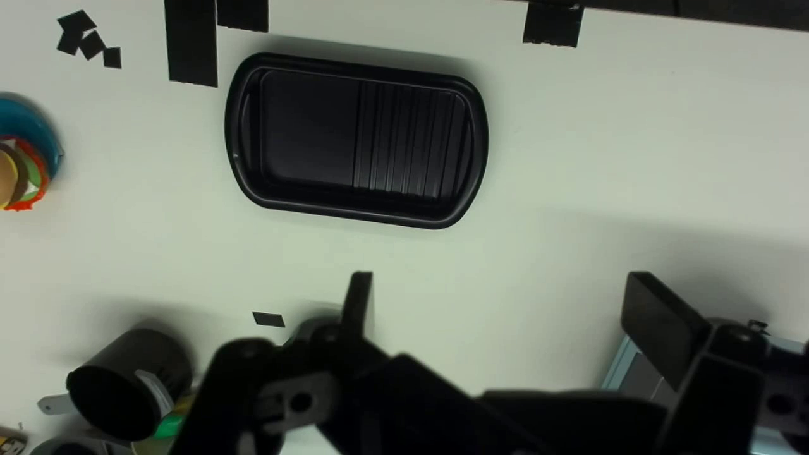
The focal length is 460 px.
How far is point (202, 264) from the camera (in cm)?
54.8
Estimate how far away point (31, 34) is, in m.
0.46
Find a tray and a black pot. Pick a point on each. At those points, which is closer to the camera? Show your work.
Tray: pixel (309, 126), depth ≈ 47.4 cm
Black pot: pixel (135, 363), depth ≈ 52.4 cm
Depths: 47.4 < 52.4
Closer: tray
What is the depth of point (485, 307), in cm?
54.5
